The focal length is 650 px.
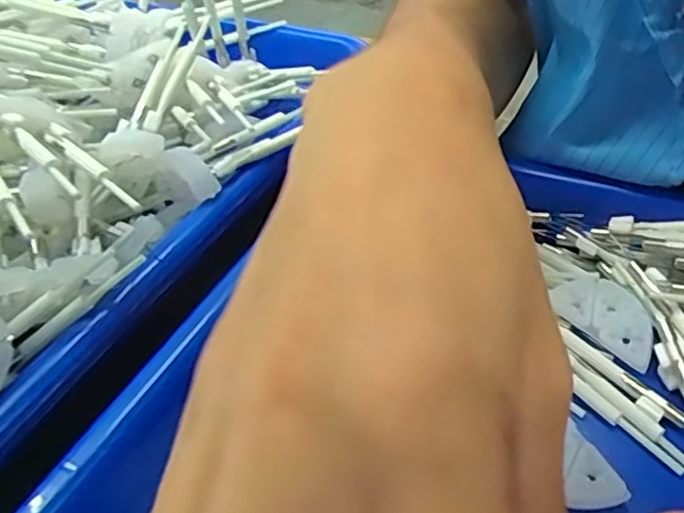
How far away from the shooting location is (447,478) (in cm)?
10.4

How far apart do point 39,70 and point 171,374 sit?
0.142m

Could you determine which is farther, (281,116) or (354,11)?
(354,11)

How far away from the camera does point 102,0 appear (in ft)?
1.090

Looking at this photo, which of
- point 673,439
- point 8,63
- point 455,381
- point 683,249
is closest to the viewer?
point 455,381

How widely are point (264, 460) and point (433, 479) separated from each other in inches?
1.11

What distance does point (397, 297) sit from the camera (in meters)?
0.116

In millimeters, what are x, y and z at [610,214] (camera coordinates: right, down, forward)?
(100, -15, 230)

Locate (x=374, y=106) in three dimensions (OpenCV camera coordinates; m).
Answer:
(0.009, -0.037, 0.163)

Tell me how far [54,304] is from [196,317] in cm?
4.0

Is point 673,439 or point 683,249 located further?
point 683,249

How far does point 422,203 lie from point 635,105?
0.123m

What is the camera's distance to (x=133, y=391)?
0.207 meters

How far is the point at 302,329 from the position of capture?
12.4cm

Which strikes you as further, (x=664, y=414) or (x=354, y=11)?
(x=354, y=11)

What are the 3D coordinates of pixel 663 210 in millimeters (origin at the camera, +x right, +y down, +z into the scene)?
(116, -16, 219)

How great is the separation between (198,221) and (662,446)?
17.5 centimetres

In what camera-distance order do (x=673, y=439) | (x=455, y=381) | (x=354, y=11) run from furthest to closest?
1. (x=354, y=11)
2. (x=673, y=439)
3. (x=455, y=381)

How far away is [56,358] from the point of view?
218 millimetres

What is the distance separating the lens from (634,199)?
22.2cm

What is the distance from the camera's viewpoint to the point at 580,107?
0.721 ft

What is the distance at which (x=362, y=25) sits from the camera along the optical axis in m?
1.970
